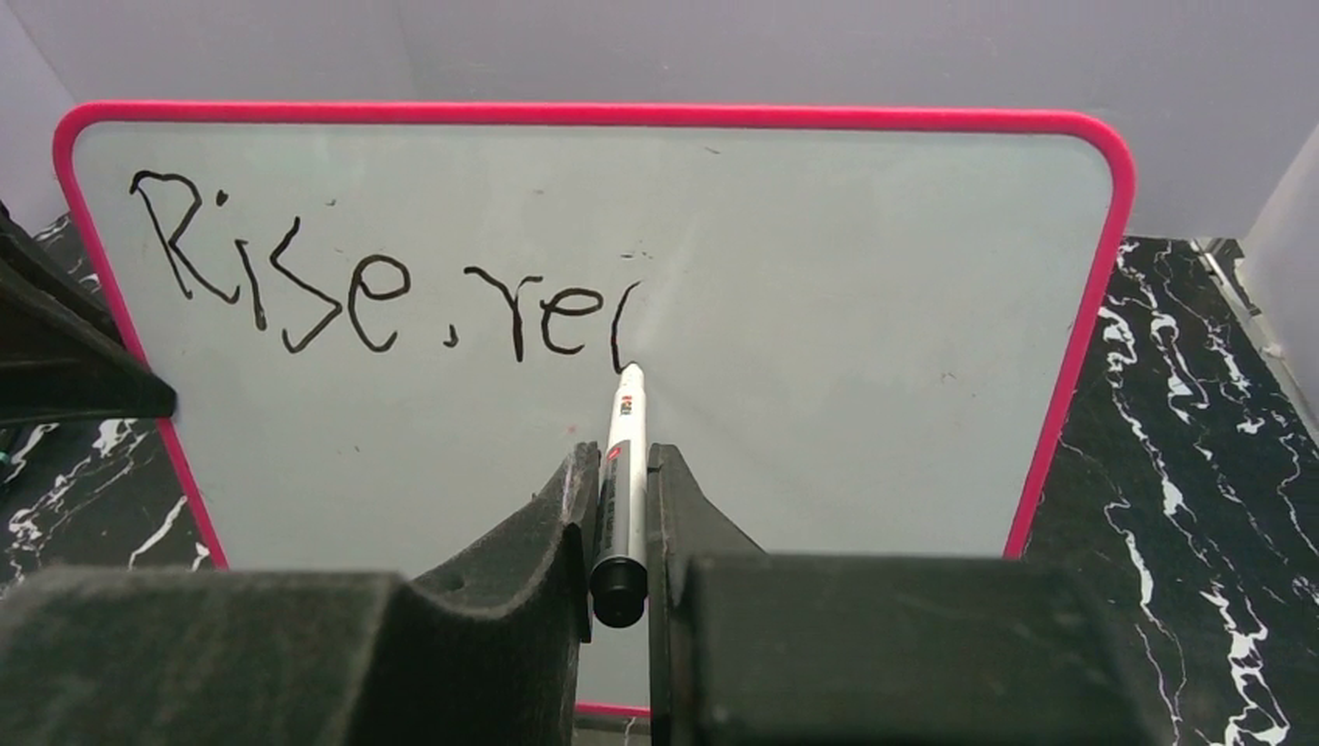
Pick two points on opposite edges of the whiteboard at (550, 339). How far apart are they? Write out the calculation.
True span ≈ 34.5 cm
Opposite edges: (127, 338), (1085, 342)
Span in pixels = √((1085 - 127)² + (342 - 338)²) = 958 px
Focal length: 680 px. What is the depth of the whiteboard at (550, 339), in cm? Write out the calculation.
Distance from the camera = focal length × true span / span in pixels = 680 × 34.5 / 958 = 24.5 cm
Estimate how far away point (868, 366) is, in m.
0.23
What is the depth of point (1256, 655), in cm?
35.9
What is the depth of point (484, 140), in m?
0.21
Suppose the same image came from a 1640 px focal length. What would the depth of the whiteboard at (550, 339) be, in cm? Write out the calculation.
Distance from the camera = focal length × true span / span in pixels = 1640 × 34.5 / 958 = 59.1 cm
